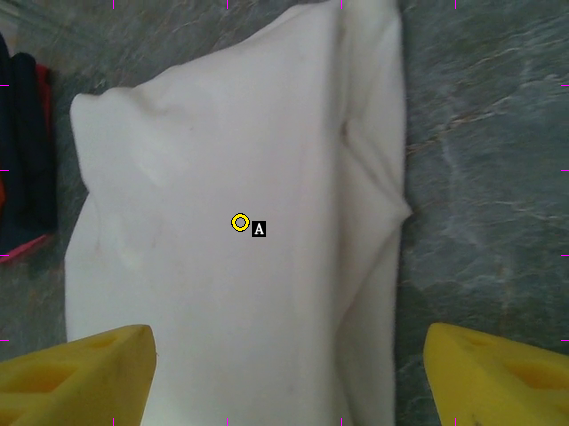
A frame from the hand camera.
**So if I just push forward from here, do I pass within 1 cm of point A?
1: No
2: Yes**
1

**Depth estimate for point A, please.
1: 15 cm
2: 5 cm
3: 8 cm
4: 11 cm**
1

